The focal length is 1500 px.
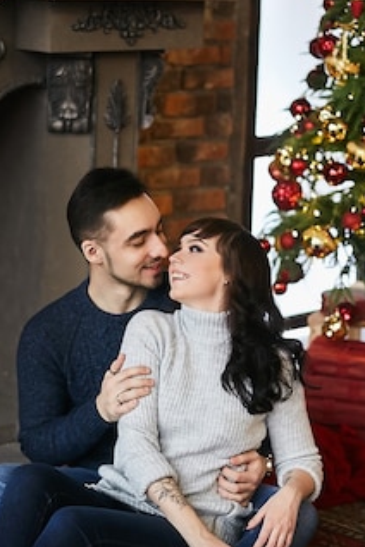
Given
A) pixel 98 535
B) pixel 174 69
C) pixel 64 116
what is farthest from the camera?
pixel 174 69

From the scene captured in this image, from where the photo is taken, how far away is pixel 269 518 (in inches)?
118

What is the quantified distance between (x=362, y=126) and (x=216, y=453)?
1.84m

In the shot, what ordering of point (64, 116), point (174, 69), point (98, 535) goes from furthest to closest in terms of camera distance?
point (174, 69), point (64, 116), point (98, 535)

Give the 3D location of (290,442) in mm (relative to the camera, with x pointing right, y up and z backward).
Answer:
(224, -352, -3122)

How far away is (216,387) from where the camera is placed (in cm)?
303

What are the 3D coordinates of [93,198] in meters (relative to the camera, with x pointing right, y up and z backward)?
(-0.19, 0.16, -3.20)

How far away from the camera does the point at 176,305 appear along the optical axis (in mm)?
3276

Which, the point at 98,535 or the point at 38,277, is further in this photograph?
the point at 38,277

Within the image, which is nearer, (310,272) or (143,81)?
(143,81)

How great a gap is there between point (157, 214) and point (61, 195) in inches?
44.4

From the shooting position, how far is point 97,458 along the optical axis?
10.6 feet

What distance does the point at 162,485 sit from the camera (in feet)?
9.61

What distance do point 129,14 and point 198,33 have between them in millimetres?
294

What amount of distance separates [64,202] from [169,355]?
1.37 metres

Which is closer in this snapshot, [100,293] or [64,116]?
[100,293]

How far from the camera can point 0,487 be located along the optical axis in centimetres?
309

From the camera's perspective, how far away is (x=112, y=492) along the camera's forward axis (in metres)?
3.10

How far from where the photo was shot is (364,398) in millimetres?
4374

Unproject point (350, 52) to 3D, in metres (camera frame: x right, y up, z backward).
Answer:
(0.52, 0.69, -4.64)

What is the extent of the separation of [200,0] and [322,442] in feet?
4.30

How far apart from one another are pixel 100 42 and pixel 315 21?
6.26ft

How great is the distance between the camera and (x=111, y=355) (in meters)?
3.23
